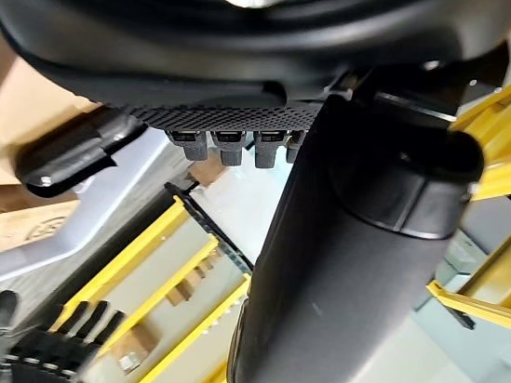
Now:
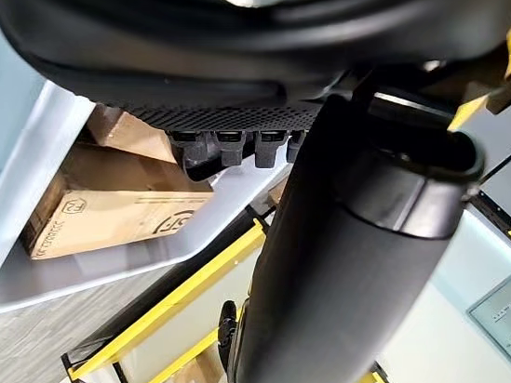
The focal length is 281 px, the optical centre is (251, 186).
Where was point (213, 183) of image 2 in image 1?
[81, 191]
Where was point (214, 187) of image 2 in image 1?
[81, 194]
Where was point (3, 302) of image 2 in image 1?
out of view
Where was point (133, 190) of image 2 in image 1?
out of view
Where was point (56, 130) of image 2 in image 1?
out of view
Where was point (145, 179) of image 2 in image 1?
out of view
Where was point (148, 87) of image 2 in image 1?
on the gripper
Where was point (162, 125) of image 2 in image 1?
on the gripper
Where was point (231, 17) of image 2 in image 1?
on the gripper
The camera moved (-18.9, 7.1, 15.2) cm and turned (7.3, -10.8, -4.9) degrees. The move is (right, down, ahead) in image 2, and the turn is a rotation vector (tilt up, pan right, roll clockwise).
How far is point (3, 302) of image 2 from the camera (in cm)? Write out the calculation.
In image 1: out of view, so can't triangulate
Estimated depth: about 30.7 cm
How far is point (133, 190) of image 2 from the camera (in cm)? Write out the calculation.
In image 1: out of view, so can't triangulate
Estimated depth: about 35.9 cm
